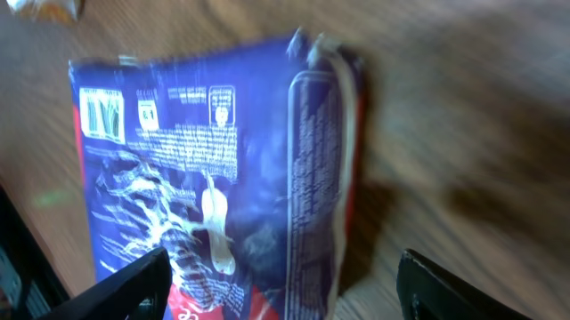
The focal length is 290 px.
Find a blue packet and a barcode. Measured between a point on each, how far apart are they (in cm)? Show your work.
Blue packet: pixel (216, 132), depth ≈ 9.0 cm
Barcode: pixel (101, 108), depth ≈ 11.5 cm
Gap in the image plane ≈ 5.4 cm
Depth gap = 11.5 - 9.0 = 2.5 cm
Distance = sqrt(gap in the image plane^2 + depth gap^2) = sqrt(5.4^2 + 2.5^2) = 6.0 cm
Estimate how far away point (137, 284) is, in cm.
7.5
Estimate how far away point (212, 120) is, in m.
0.090
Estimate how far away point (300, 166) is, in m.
0.084
